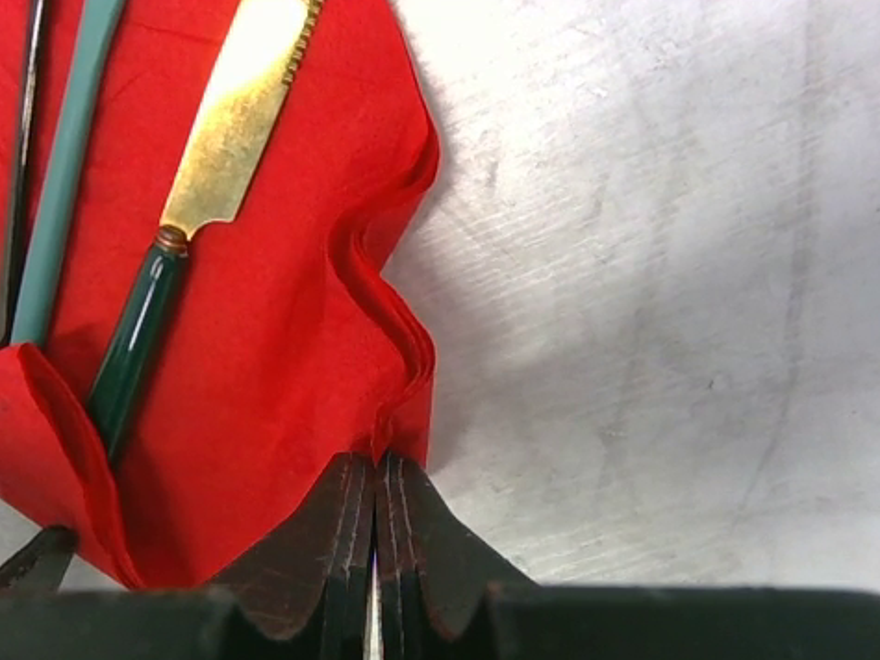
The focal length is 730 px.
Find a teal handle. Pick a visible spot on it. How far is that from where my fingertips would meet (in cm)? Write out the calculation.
Where the fingertips would meet: pixel (363, 462), depth: about 14.9 cm
Teal handle: pixel (115, 392), depth: about 18.3 cm
Ahead = object depth - fingertip depth = 18.3 - 14.9 = 3.4 cm
Right of the fingertips: about -6.3 cm
Down from the fingertips: about -1.3 cm
Distance = sqrt(ahead^2 + right^2 + down^2) = sqrt(3.4^2 + (-6.3)^2 + (-1.3)^2) = 7.3 cm
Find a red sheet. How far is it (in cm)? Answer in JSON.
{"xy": [297, 362], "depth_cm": 17.5}
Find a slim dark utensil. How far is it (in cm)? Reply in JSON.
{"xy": [25, 151], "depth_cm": 17.4}
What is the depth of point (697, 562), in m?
0.169
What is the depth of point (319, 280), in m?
0.166
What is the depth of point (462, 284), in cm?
16.2
